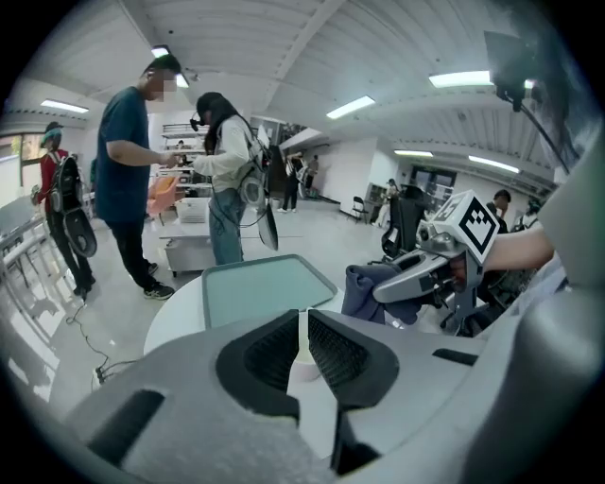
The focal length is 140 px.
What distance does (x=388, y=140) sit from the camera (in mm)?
3268

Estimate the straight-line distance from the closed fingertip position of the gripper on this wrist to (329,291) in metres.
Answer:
0.303

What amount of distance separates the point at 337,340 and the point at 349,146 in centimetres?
513.7

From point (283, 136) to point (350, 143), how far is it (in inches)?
91.48

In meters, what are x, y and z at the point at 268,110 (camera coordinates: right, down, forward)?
(-0.821, -3.214, 2.711)

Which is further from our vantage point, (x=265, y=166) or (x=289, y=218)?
(x=289, y=218)

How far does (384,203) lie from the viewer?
3866mm

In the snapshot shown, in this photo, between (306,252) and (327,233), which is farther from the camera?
(327,233)

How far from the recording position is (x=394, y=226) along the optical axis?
148.0cm

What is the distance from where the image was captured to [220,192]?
760 mm

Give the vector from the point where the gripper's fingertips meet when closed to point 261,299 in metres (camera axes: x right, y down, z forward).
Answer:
(-0.110, 0.089, 0.221)

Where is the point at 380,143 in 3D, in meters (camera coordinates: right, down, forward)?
(2.225, -2.815, 3.316)

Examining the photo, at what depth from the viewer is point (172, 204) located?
6.714 ft

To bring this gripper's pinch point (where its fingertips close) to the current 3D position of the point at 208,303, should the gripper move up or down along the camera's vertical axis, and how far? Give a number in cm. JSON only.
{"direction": "down", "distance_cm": 9.1}

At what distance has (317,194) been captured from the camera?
494.8 cm

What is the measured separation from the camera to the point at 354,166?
12.980 ft

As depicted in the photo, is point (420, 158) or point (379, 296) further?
point (420, 158)

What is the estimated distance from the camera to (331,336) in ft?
0.264

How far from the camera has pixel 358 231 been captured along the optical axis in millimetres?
3218

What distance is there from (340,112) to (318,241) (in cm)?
245.6

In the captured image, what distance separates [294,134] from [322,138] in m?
1.052

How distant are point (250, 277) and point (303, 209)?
157.29 inches

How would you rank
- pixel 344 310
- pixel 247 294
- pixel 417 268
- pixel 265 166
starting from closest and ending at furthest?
pixel 417 268 → pixel 344 310 → pixel 247 294 → pixel 265 166

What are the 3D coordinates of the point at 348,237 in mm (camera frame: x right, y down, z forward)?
(906, -74, 2757)

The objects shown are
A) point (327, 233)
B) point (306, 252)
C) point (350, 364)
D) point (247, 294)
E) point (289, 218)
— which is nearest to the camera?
point (350, 364)

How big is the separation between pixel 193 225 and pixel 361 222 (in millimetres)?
3939

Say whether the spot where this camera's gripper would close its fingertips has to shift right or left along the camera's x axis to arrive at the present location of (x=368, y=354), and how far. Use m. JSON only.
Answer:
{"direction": "right", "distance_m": 0.021}
